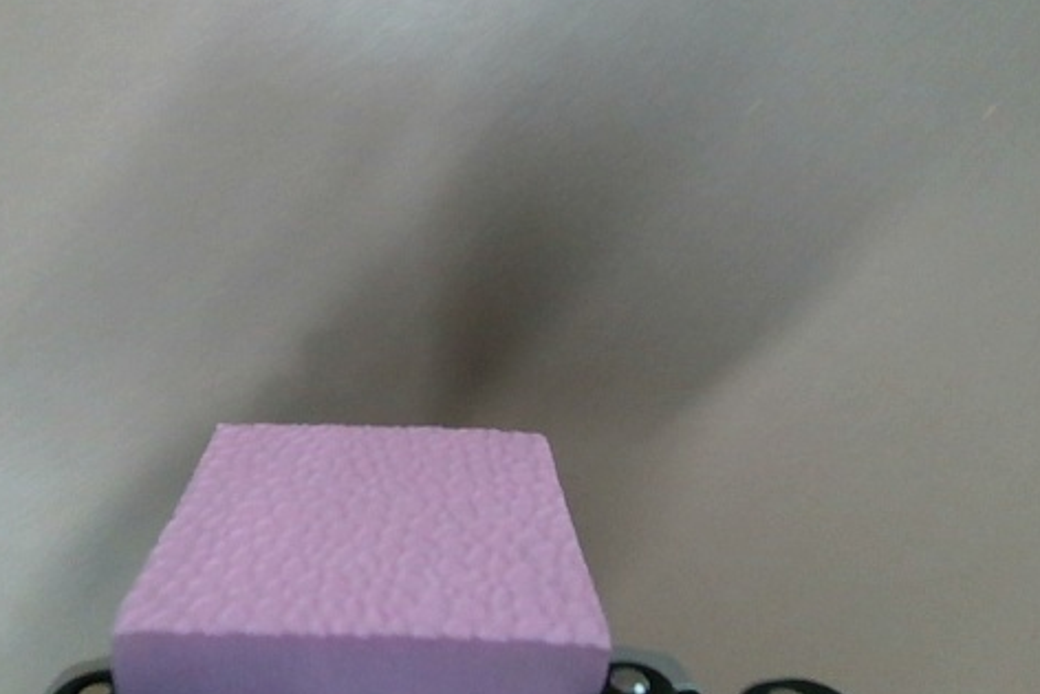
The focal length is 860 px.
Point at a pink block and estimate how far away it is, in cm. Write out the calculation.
Position in the image: (360, 617)
Endpoints: (120, 617), (602, 617)
Span in the image = 602 − 120 = 482 px
Real span ≈ 6.0 cm
Depth = focal length × real span / span in the image = 860 × 6.0 / 482 = 10.7 cm
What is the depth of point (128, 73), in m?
0.20
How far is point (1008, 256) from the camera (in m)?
0.21
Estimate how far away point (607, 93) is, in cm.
20.3
